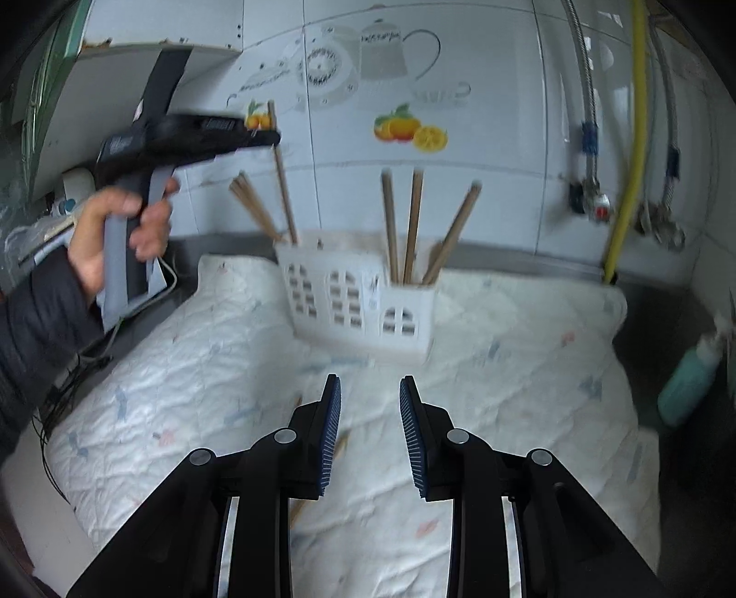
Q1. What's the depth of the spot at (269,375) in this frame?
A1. 334mm.

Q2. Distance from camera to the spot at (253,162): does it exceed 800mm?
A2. No.

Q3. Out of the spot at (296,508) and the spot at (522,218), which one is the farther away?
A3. The spot at (522,218).

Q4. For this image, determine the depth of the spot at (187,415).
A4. 274mm.

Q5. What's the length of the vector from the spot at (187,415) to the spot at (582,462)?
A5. 437mm.

